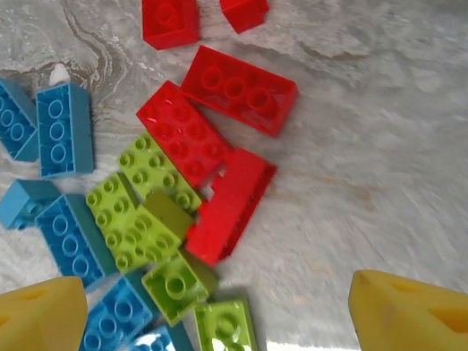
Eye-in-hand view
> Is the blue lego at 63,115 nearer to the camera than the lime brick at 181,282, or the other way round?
lime brick
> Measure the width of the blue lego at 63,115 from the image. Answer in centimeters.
3.7
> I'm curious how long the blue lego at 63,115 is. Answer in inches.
2.6
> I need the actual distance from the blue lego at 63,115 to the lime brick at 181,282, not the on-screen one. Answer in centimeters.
14.1
